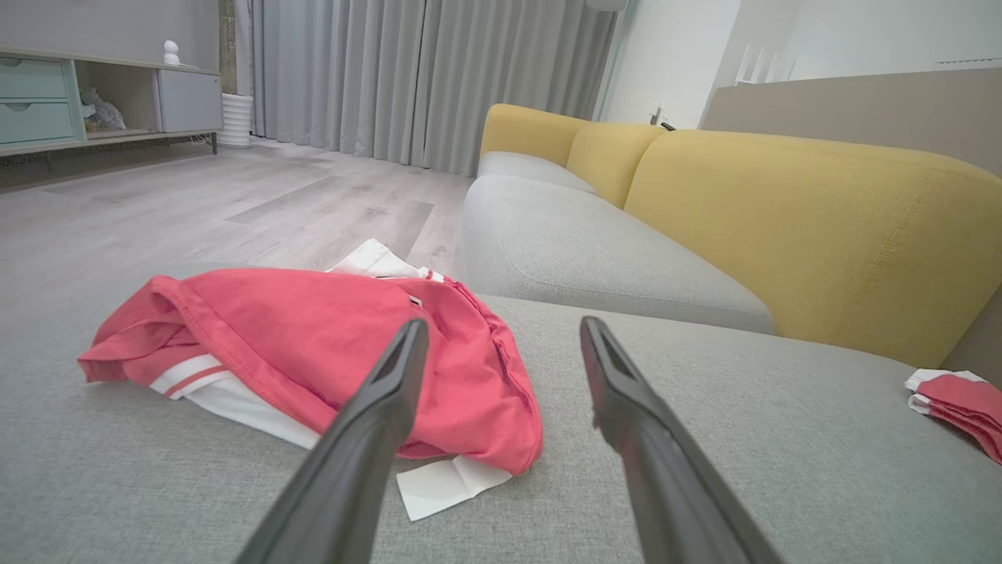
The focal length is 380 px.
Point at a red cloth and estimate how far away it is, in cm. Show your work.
Location: (297, 327)
Endpoints: (108, 318), (530, 383)
Size in the image = √((530 - 108)² + (383 - 318)²) = 427 px
Real size ≈ 25.7 cm
Distance = focal length × real size / size in the image = 380 × 25.7 / 427 = 22.9 cm
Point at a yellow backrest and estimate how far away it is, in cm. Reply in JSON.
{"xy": [850, 228], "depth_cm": 66.4}
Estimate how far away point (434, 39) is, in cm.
310.5
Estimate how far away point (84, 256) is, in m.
1.03
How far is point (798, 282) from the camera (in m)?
0.75
